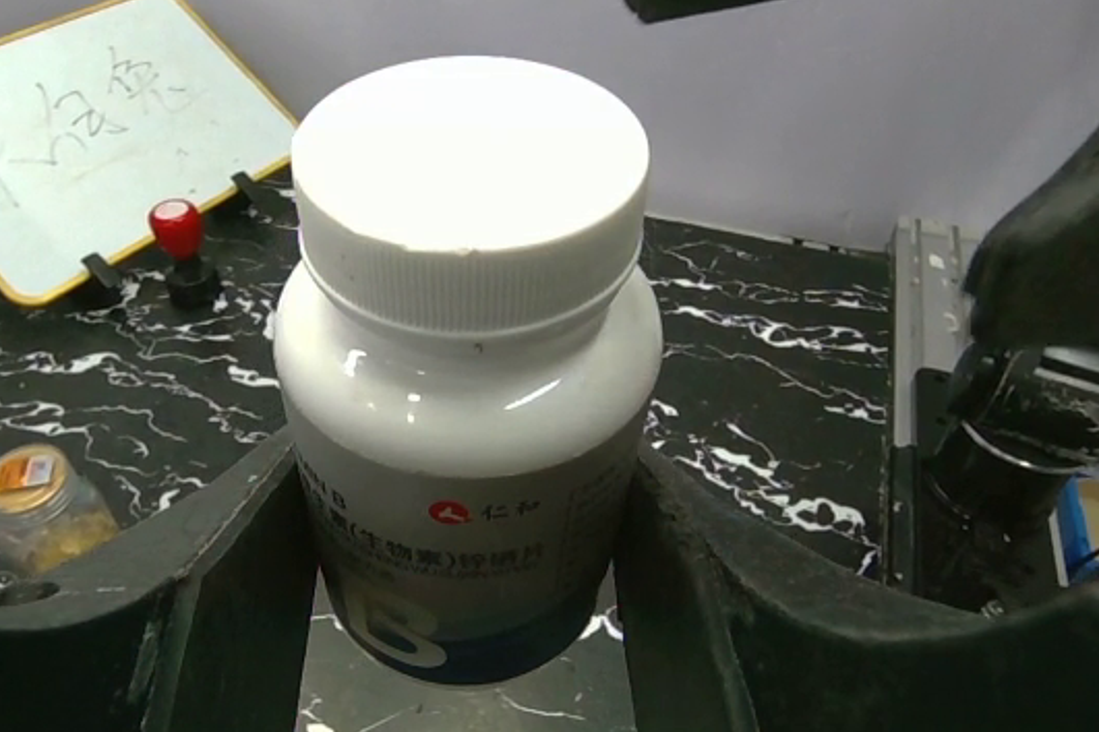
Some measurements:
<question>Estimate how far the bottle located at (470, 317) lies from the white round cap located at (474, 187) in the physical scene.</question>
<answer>1.3 centimetres</answer>
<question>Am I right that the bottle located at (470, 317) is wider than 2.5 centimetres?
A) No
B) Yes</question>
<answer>B)</answer>
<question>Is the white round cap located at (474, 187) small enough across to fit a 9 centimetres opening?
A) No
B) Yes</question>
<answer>B)</answer>
